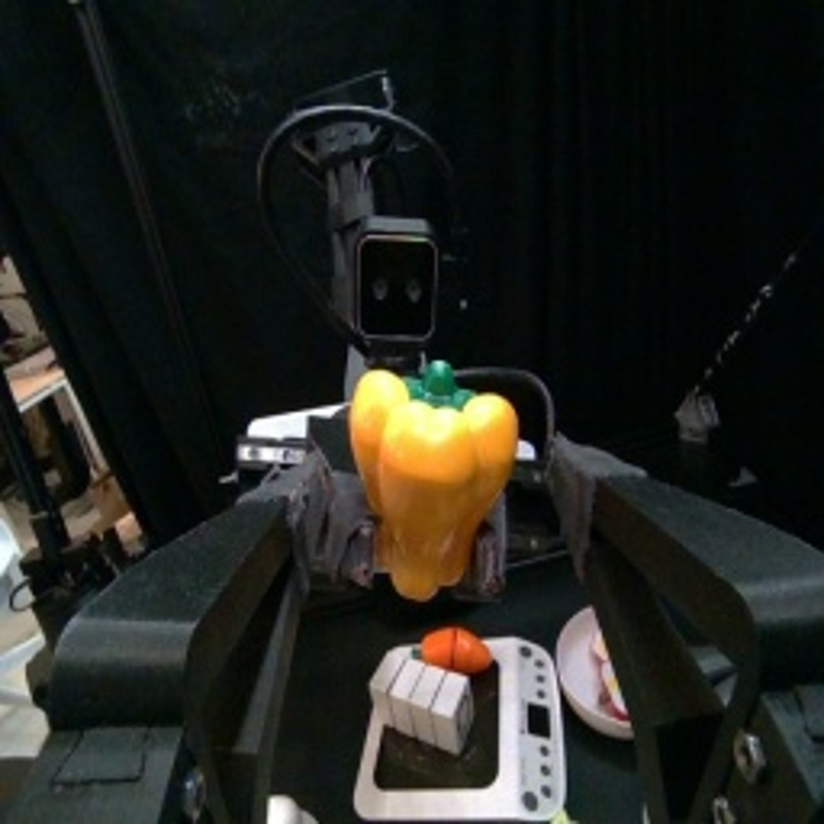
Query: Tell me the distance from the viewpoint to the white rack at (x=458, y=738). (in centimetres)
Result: about 45.4 cm
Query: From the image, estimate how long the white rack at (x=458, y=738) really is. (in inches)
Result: about 3.9 in
